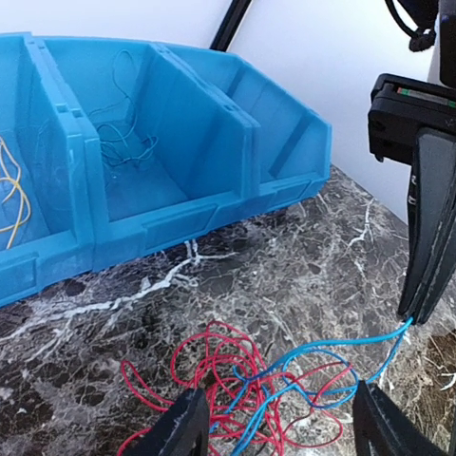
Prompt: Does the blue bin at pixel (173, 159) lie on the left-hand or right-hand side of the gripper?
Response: Left, that's it.

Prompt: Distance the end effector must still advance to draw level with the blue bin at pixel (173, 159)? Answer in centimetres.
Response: 27.8 cm along the approach axis.

